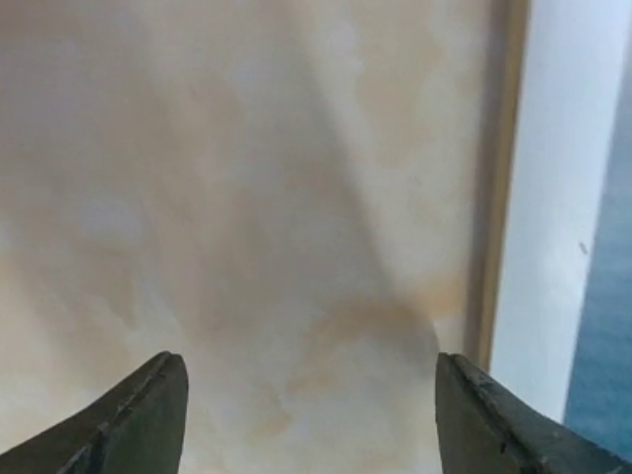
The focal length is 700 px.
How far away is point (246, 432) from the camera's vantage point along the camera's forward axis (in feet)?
0.55

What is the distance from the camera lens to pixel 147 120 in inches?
5.72

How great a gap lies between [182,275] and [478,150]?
0.07 meters

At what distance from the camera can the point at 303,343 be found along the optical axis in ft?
0.52

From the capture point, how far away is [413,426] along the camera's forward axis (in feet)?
0.53

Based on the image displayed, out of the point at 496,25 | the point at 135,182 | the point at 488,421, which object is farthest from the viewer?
the point at 135,182

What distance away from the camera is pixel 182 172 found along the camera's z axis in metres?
0.15

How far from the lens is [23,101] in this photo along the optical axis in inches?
5.82

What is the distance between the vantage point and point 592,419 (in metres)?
0.15

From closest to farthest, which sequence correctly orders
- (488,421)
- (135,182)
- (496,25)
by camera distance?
(488,421) < (496,25) < (135,182)

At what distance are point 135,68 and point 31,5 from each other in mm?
24

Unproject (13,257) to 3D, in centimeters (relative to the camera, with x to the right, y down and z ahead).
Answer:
(-7.0, 0.5, 16.1)

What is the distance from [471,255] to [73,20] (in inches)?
3.64

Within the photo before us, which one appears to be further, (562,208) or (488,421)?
(562,208)

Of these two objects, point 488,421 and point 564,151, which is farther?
point 564,151

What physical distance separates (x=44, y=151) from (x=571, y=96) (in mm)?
107

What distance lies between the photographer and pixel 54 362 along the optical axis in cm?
17.0

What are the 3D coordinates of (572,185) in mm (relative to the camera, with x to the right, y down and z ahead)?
(49, -10, 136)

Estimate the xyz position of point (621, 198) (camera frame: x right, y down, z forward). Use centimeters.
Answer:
(5.9, -0.7, 13.6)

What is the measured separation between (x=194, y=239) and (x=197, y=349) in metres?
0.03

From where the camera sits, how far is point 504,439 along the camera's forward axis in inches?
3.82

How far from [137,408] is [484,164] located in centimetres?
7.9

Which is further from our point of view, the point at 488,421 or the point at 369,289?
the point at 369,289
